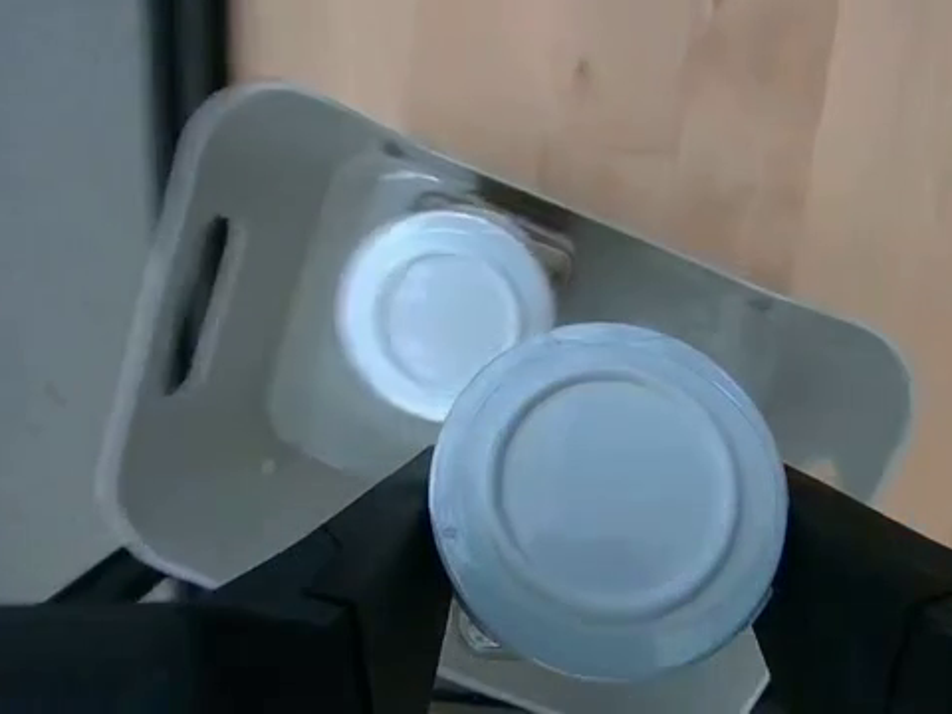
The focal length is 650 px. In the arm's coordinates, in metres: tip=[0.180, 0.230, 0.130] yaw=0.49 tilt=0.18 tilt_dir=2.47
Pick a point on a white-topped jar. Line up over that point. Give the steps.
White-topped jar: pixel (605, 494)
Going straight down, the gripper lands at: (598, 475)
Offset right in the image ≈ 0.000 m
Offset up in the image ≈ 0.009 m, after correcting for the viewing angle (in raw pixels, the point is below the landing spot)
Image right, in the arm's axes = (cos(yaw), sin(yaw)) = (cos(0.49), sin(0.49)) = (0.882, 0.471)
Image up, in the arm's axes = (-sin(yaw), cos(yaw)) = (-0.471, 0.882)
Move = offset right × image right + offset up × image up = 0.000 × (0.882, 0.471) + 0.009 × (-0.471, 0.882) = (-0.004, 0.008) m
Goal = tip + move = (0.180, 0.230) + (-0.004, 0.008) = (0.176, 0.238) m
Length of the move = √((-0.004)² + 0.008²) = 0.009 m
Already lined up (within 0.02 m)? 0.009 < 0.02, so yes
